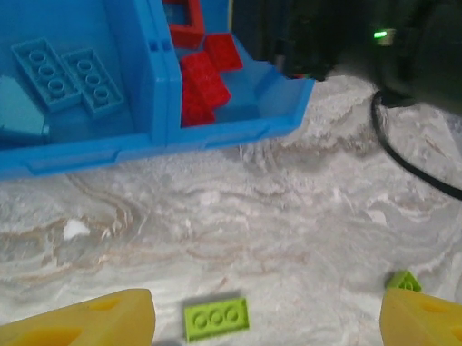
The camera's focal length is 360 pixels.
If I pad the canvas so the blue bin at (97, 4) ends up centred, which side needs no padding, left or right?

right

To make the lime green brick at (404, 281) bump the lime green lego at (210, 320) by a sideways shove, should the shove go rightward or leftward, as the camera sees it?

leftward

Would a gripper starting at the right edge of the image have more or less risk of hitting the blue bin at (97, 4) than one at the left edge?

less

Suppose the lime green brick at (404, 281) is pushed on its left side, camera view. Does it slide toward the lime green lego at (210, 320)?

no

